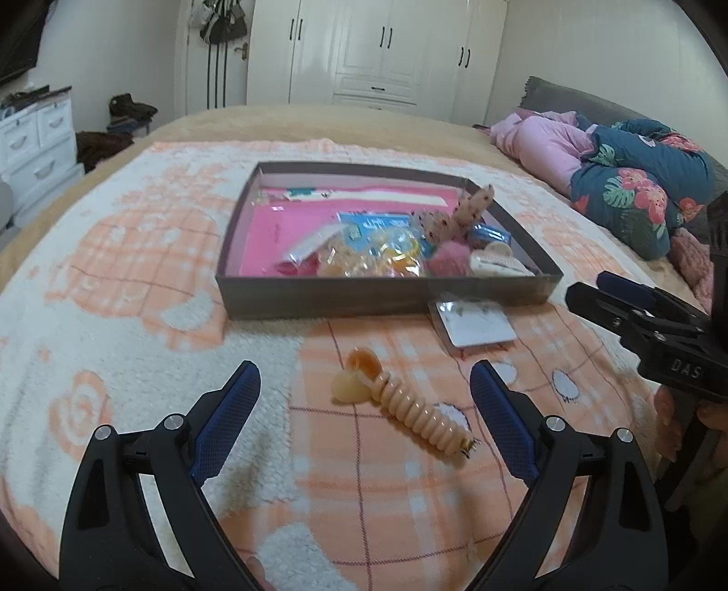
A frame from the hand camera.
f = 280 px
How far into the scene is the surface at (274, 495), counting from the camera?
Approximately 10.1 centimeters

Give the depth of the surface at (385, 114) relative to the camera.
Approximately 124.5 centimeters

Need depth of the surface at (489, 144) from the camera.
Approximately 113.0 centimeters

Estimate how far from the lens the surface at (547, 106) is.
Approximately 129.1 centimeters

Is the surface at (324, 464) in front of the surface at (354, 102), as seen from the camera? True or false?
True

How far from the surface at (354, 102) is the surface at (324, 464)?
Approximately 268.8 centimeters

